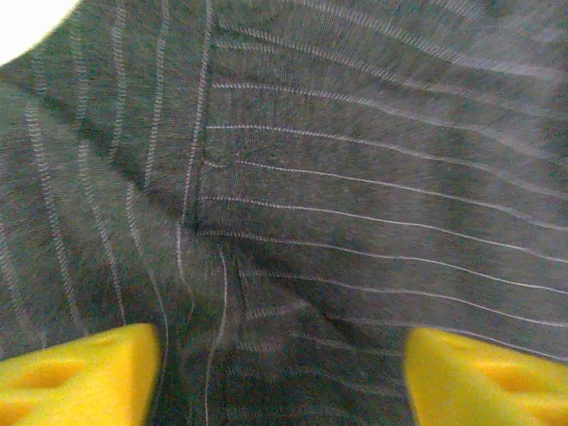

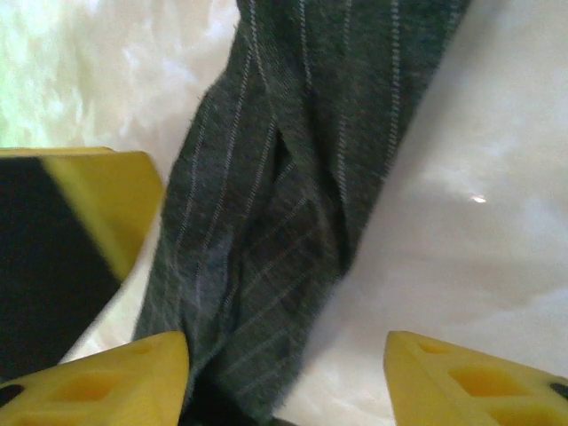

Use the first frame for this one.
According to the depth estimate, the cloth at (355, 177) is 11.7 cm from the camera.
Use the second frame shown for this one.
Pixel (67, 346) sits 8.1 cm from the camera.
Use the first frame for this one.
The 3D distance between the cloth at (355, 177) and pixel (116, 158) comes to 7.6 cm.
